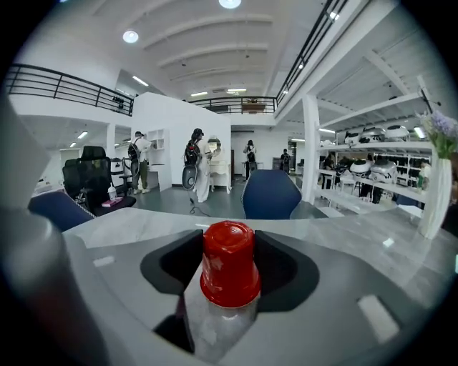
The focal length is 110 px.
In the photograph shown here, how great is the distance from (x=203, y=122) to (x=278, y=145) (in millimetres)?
3646

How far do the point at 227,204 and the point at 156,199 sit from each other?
1.719m

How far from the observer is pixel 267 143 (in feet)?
15.993

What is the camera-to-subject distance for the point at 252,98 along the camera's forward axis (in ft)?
13.752

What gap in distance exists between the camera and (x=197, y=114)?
2.946m

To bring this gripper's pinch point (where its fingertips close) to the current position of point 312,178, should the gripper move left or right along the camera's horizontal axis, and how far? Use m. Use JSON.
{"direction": "right", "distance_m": 1.740}

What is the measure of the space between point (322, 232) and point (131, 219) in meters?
0.492

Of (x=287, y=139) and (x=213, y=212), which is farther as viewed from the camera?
(x=287, y=139)

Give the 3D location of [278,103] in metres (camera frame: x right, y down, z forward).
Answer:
(2.172, -3.338, 4.024)

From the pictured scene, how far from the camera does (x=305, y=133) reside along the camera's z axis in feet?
6.571

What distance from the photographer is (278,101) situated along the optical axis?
4.003 m

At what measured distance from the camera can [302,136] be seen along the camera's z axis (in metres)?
4.640

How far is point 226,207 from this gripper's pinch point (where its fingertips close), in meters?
2.093

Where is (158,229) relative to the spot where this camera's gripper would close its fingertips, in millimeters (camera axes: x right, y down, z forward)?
(-156, 67, 104)

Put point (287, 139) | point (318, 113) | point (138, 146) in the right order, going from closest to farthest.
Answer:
point (318, 113), point (138, 146), point (287, 139)

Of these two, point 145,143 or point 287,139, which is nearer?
point 145,143

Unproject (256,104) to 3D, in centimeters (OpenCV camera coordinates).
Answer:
(120.2, -323.8, 416.8)

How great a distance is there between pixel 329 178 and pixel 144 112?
662.6 cm

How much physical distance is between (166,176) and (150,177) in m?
0.613

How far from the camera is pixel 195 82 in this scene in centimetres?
547.9

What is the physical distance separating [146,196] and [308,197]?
3953mm

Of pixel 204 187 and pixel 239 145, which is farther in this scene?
pixel 239 145

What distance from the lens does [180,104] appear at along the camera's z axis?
290.8 cm

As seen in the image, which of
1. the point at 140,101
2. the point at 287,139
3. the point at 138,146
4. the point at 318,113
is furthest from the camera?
the point at 287,139

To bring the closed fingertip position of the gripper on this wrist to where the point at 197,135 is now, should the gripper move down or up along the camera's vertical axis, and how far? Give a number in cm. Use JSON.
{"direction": "up", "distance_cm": 91.0}

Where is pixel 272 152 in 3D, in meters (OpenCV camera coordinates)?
(2.071, -1.228, 4.941)

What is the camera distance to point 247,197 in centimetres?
70.5
